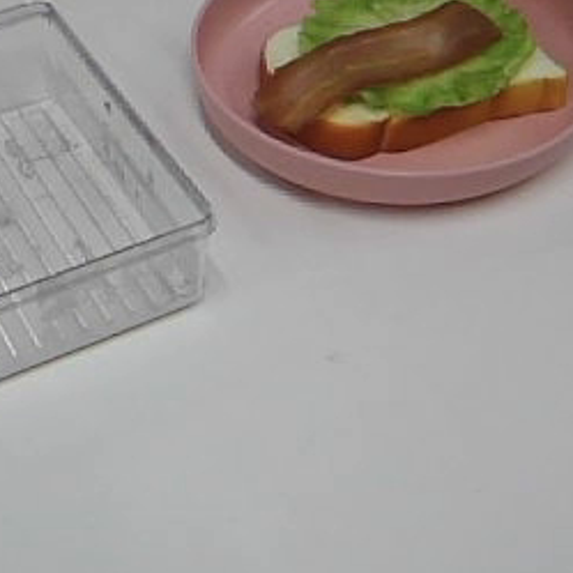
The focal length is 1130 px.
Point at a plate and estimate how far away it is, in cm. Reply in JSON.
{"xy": [486, 157], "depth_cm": 54.8}
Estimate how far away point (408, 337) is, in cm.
48.6
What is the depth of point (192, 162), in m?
0.568
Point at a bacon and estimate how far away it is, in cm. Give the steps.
Location: (440, 40)
Edge pixels: (259, 109), (483, 14)
Size in the image = √((483 − 259)² + (109 − 14)²) = 243 px
Physical size ≈ 12.2 cm
Distance from the camera = focal length × physical size ÷ size in the image = 1130 × 12.2 ÷ 243 = 56.7 cm
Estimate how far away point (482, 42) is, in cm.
55.8
